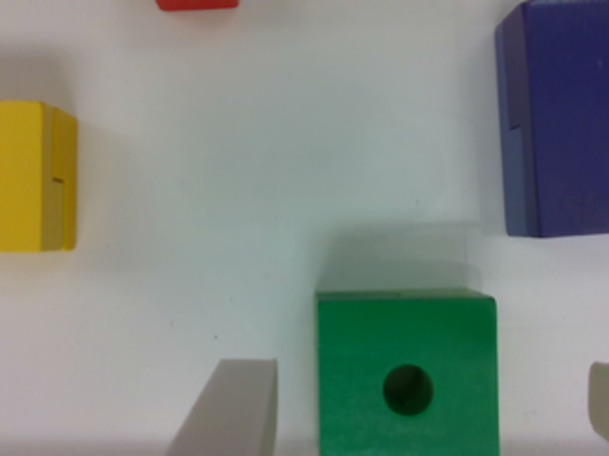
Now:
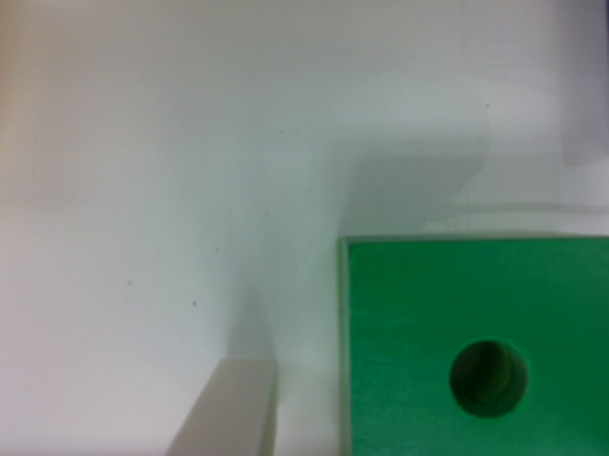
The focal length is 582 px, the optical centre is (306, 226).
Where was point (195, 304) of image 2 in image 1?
[214, 337]
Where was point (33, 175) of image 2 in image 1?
[103, 247]
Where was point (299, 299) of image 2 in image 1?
[287, 333]
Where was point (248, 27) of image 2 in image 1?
[252, 146]
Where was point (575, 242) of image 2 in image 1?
[464, 300]
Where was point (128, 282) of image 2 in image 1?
[168, 321]
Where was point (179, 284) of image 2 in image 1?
[204, 322]
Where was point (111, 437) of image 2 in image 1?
[155, 430]
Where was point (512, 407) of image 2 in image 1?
[425, 408]
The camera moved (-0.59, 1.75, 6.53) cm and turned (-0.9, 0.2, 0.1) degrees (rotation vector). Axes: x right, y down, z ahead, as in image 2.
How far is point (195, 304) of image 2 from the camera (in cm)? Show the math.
In image 1: (214, 337)
Lens distortion: small
With the camera's turn undone = (214, 337) rotated by (0.9, -0.2, -0.1) degrees = (212, 328)
Shift in y = 328 - 304 = 24 px
Pixels from centre = 328 - 226 = 102 px
Depth = (focal length * move down - pixels from centre * move ahead) / shift = (582 * 1.75 - 102 * 6.53) / 24 = (1018.5 - 666.06) / 24 = 352.44 / 24 = 14.7 cm
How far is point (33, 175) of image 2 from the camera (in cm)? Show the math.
In image 1: (103, 247)
Lens distortion: small
With the camera's turn undone = (103, 247) rotated by (0.9, -0.2, -0.1) degrees = (101, 238)
Shift in x = 101 - 33 = 68 px
Pixels from centre = 101 - 306 = -205 px
Depth = (focal length * move right - pixels from centre * move ahead) / shift = (582 * (-0.59) - (-205) * 6.53) / 68 = (-343.38 - (-1338.65)) / 68 = 995.27 / 68 = 14.6 cm
